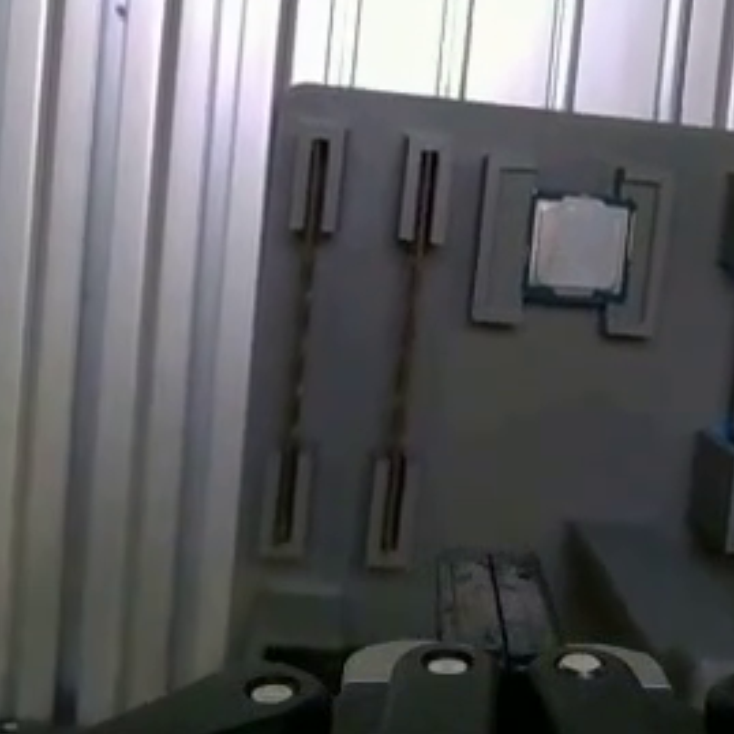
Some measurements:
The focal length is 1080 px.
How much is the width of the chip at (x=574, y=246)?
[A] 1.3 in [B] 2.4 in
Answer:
A
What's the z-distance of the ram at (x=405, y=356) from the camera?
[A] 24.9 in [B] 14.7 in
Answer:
B
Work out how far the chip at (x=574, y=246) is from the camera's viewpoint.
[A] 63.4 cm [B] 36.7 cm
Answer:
B
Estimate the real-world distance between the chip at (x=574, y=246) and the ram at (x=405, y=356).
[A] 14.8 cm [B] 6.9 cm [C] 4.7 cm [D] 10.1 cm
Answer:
B
